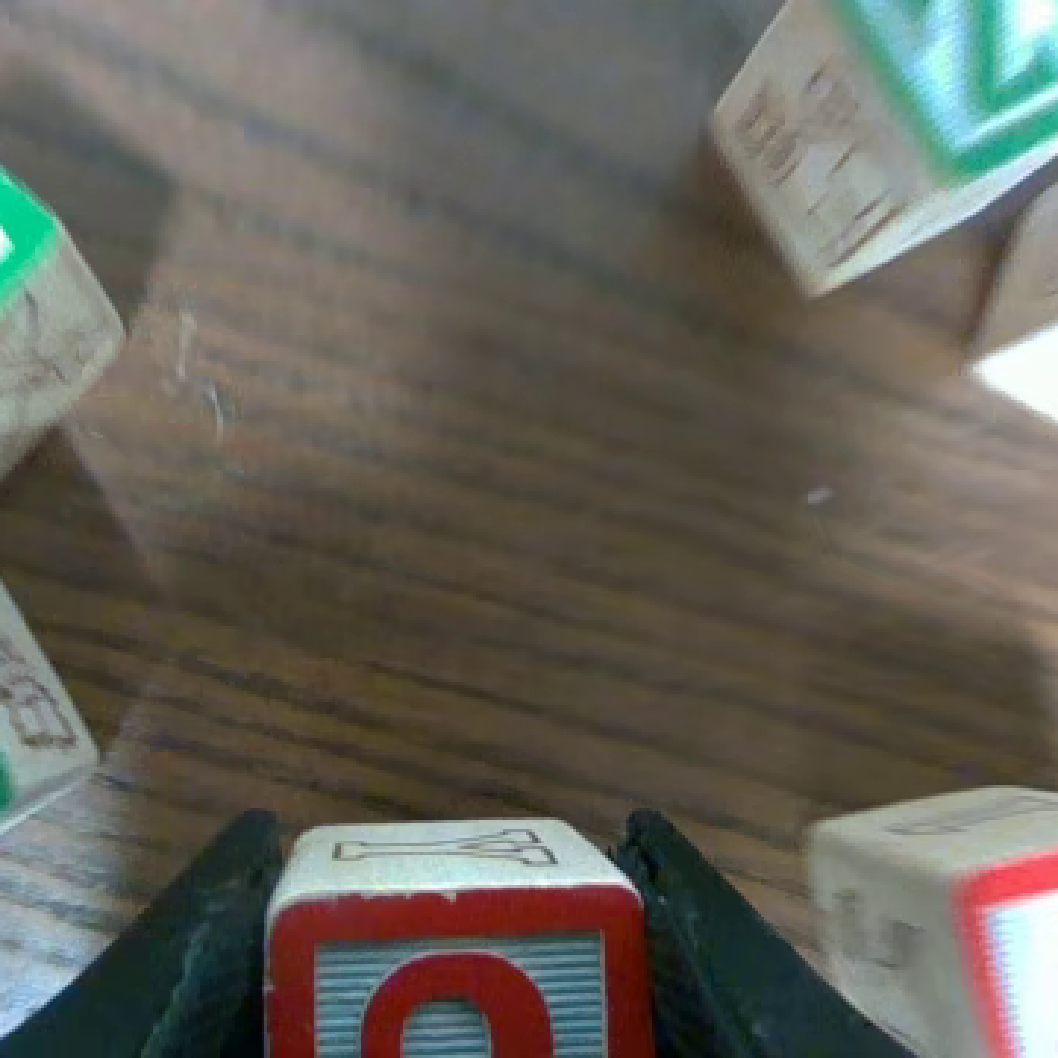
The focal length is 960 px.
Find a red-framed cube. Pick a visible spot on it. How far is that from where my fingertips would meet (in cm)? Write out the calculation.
Where the fingertips would meet: pixel (429, 868), depth ≈ 9.5 cm
Red-framed cube: pixel (448, 947), depth ≈ 7.2 cm
Forward = object depth − fingertip depth = 7.2 − 9.5 = -2.3 cm
Right of the fingertips ≈ 0.2 cm
Down from the fingertips ≈ -0.2 cm
Distance = √(forward² + right² + down²) = √((-2.3)² + 0.2² + (-0.2)²) = 2.3 cm
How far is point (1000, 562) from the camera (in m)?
0.129
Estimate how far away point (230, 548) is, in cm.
11.8
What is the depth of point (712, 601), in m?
0.124
